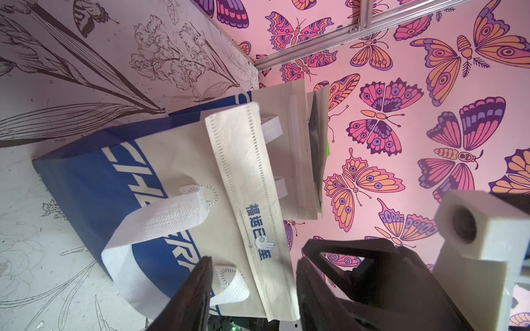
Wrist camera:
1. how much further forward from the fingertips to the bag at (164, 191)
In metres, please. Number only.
0.063
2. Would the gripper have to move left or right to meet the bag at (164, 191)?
left
